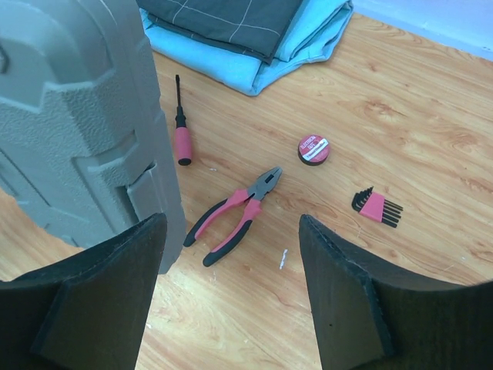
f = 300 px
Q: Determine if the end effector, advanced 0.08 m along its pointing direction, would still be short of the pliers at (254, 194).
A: Yes
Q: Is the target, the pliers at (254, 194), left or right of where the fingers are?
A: Right
